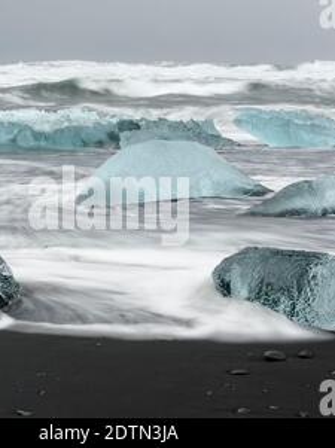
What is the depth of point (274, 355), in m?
3.01
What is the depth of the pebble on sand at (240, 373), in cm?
284.0
